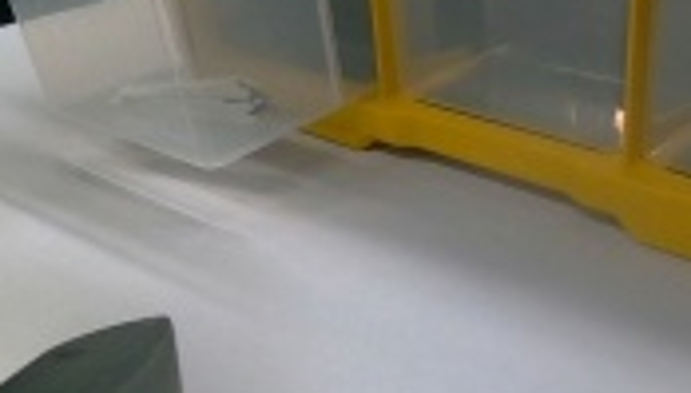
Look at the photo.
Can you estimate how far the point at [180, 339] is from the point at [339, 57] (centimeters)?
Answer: 14.3 centimeters.
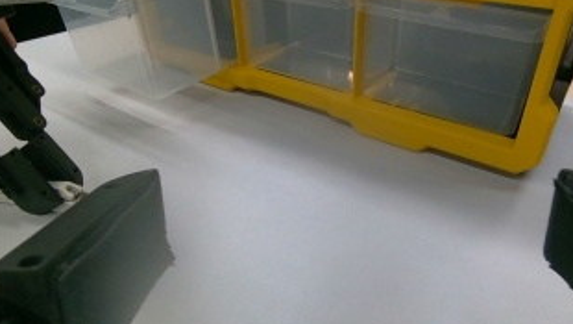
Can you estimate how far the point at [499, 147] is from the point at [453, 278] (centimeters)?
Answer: 10.0 centimeters.
